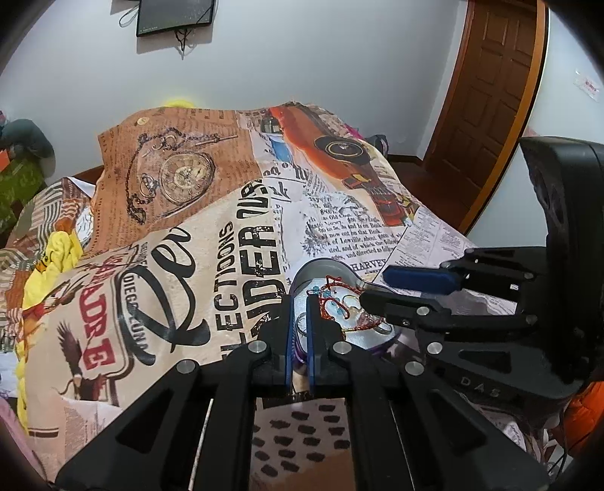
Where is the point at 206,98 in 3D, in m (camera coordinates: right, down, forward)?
(-0.537, -0.811, 1.035)

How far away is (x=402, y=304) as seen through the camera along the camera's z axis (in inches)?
4.86

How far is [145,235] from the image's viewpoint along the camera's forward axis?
0.368 m

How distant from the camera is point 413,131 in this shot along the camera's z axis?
5.833ft

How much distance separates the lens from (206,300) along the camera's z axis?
0.647ft

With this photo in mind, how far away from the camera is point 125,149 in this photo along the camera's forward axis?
377 millimetres

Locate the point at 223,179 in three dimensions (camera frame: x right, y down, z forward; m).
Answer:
(-0.154, -0.125, 0.425)

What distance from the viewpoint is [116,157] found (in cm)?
37.7

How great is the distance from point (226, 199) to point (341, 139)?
0.450 meters

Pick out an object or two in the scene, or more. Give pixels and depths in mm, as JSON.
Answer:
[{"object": "printed bedspread", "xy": [227, 234], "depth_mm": 260}, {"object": "heart-shaped tin", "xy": [332, 272], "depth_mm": 209}]

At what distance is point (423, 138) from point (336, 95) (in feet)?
3.579

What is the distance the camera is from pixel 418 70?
4.225 ft

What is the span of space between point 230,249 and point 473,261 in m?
0.222

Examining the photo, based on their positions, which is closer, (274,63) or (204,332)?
(204,332)

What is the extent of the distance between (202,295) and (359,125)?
1.736 meters

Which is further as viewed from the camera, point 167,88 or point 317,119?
point 167,88

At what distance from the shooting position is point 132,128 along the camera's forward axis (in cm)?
38.6

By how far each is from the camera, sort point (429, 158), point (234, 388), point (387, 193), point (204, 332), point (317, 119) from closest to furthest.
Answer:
1. point (234, 388)
2. point (204, 332)
3. point (387, 193)
4. point (317, 119)
5. point (429, 158)
